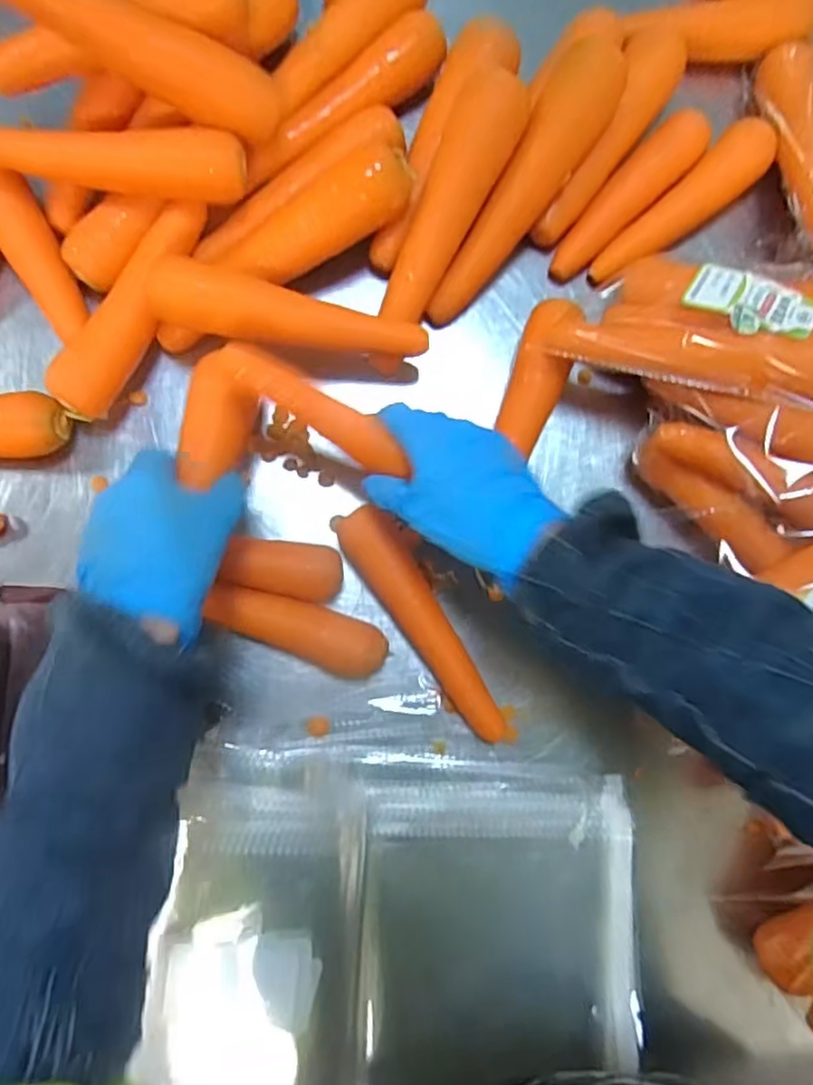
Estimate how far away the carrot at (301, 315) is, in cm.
44.2
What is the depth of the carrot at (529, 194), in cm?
47.0
